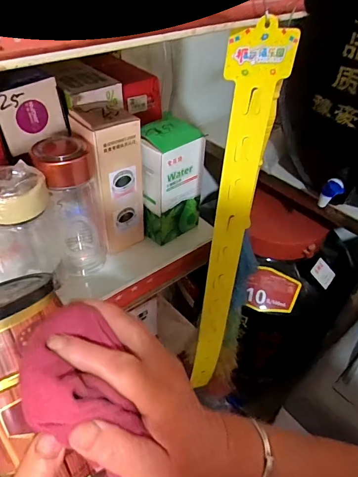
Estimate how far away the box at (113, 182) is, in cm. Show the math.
Edge pixels: (98, 102), (139, 242)
Real size ≈ 19.0 cm
Size in pixels = √((139 - 98)² + (242 - 102)²) = 146 px
Focal length ≈ 370 px
Distance = focal length · real size / size in pixels = 370 · 19.0 / 146 = 48.2 cm
